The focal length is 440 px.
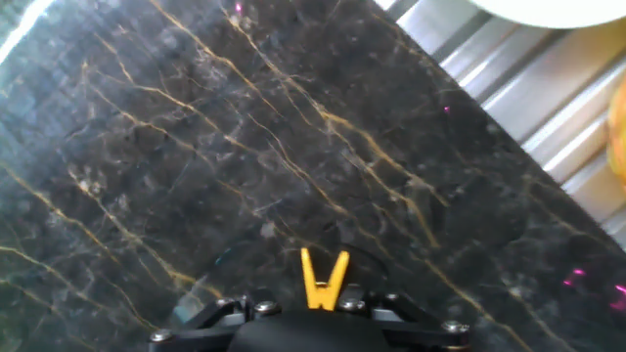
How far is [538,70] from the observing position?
0.286m

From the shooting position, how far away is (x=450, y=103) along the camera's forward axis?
0.939 feet

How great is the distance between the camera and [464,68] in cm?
28.5

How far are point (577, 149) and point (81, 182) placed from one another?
12.81 inches

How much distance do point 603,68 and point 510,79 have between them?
0.061 m

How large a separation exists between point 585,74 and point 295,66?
0.613 feet

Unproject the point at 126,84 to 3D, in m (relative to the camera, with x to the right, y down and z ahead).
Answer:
(-0.122, -0.056, 0.285)

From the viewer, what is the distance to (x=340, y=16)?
281mm

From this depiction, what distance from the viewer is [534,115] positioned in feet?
0.946

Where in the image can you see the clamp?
[336, 275]

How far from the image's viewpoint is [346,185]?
11.45 inches

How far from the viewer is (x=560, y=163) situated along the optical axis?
0.956 ft

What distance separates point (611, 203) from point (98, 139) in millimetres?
340

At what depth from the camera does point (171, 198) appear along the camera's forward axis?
29.2 centimetres

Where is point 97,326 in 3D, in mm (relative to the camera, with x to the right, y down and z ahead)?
(-148, 104, 300)
